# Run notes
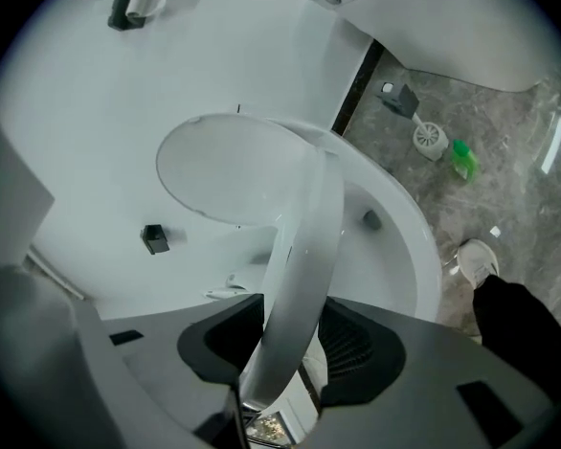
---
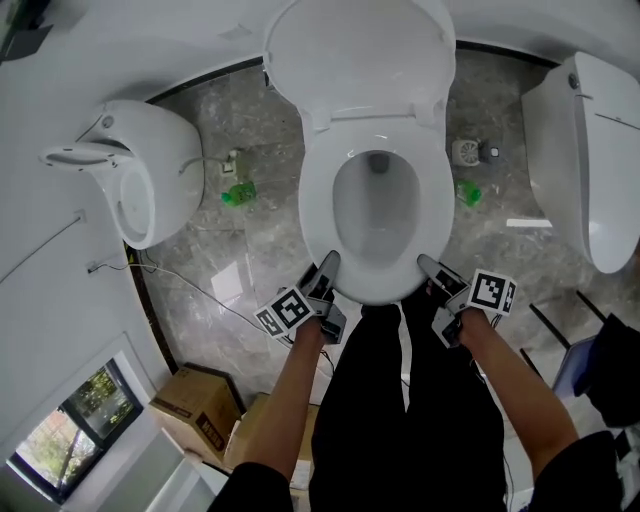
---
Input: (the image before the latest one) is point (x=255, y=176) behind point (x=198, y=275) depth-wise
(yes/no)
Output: No
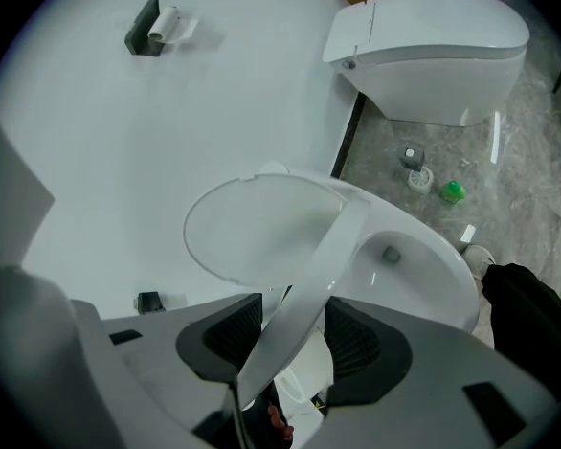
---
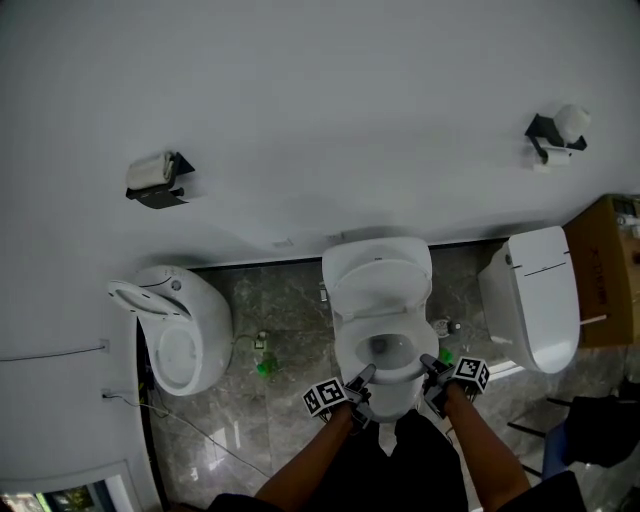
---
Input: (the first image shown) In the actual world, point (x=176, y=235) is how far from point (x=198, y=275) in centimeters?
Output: 61.7
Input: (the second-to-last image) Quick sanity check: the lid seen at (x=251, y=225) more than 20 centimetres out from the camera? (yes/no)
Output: Yes
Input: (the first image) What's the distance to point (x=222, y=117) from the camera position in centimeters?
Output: 27.7
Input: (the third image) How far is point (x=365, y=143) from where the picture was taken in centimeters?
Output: 69.1
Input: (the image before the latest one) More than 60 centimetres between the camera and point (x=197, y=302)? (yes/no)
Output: Yes
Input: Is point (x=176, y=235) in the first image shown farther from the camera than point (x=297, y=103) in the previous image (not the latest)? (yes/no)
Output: Yes
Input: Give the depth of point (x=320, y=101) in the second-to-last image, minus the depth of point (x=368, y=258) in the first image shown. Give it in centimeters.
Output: 12.7
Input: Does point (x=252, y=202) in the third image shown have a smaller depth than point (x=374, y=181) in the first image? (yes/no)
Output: No
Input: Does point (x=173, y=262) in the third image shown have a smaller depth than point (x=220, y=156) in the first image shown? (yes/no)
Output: No
